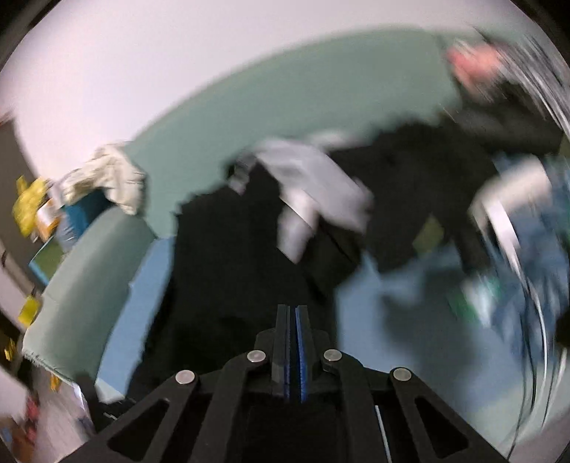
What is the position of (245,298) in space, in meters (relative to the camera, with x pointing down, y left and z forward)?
(0.111, 0.067, 0.363)

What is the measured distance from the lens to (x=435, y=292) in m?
0.27

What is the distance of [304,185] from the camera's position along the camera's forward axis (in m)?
0.32

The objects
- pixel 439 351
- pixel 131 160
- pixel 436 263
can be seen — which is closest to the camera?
pixel 439 351

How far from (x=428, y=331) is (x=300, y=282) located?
204 mm

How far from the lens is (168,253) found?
0.67 m

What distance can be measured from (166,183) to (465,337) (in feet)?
2.72

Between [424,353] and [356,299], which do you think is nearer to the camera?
[424,353]

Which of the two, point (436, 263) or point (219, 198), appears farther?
point (219, 198)

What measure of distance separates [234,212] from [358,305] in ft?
0.85

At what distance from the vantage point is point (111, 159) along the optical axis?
1.900 ft

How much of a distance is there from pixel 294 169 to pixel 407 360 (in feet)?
1.00

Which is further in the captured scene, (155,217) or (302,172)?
(155,217)

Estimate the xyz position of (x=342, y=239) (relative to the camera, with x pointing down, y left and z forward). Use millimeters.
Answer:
(11, -82, 317)

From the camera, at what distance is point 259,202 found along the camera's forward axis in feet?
1.15

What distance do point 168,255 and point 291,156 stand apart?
0.53 metres

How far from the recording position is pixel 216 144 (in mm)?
594

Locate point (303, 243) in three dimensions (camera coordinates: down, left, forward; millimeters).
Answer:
(17, -25, 314)

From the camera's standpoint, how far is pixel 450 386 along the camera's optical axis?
0.546 ft

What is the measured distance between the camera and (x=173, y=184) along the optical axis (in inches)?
26.29

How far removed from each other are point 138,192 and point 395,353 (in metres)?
0.83

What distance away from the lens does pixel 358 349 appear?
260 millimetres

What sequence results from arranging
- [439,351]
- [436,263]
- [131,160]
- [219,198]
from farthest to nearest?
[131,160] → [219,198] → [436,263] → [439,351]
